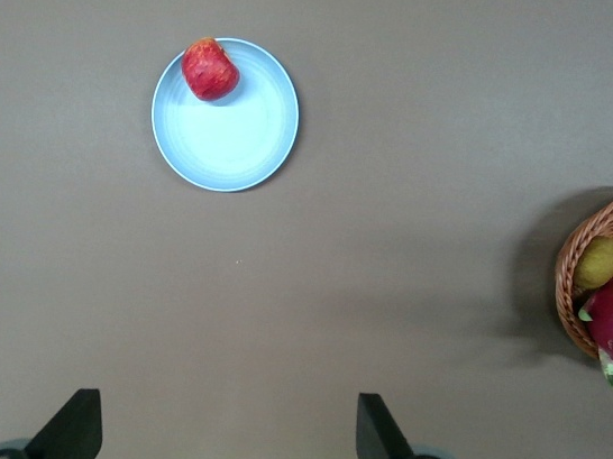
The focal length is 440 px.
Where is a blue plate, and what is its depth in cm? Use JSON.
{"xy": [227, 143], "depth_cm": 60.4}
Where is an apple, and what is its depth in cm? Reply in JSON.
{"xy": [210, 72], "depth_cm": 52.8}
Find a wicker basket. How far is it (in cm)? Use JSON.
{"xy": [566, 300], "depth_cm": 55.7}
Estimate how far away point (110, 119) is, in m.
0.62
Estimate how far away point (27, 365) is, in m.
0.70
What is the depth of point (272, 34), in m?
0.58
